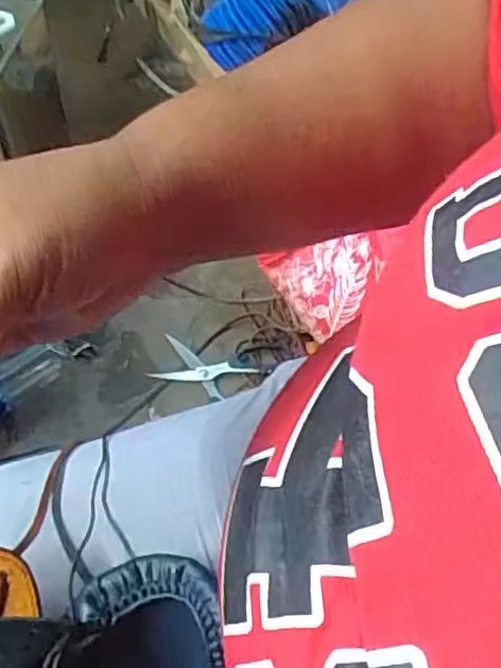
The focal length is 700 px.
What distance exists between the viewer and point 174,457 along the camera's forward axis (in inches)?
14.71

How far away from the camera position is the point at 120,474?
0.37 meters

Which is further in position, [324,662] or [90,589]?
[90,589]

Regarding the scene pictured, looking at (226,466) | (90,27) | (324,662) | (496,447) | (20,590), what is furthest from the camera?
(90,27)

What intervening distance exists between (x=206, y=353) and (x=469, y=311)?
700 mm

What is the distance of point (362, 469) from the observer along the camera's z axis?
18.6 cm

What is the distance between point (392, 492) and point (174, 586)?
17.5cm

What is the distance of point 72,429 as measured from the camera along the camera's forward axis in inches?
31.75

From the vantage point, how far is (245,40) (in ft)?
2.53

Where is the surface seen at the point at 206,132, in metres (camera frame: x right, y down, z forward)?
(-0.016, -0.071, 0.254)

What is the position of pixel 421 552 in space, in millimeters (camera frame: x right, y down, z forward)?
(40, 51, 163)

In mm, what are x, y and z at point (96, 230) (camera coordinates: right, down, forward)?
(-50, -33, 228)

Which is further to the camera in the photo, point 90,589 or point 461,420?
point 90,589

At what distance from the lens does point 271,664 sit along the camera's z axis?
0.23m

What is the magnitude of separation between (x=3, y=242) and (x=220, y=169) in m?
0.08

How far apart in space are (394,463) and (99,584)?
199 mm

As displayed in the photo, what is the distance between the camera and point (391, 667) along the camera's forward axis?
163 millimetres

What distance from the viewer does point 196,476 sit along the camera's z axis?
36.2cm

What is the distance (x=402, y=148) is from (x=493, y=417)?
15.0 centimetres

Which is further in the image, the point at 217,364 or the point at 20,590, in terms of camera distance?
the point at 217,364

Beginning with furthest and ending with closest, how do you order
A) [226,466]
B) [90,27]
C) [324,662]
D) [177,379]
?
[90,27] → [177,379] → [226,466] → [324,662]

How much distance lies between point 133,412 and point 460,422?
68.2 centimetres

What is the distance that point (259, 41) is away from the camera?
758 mm
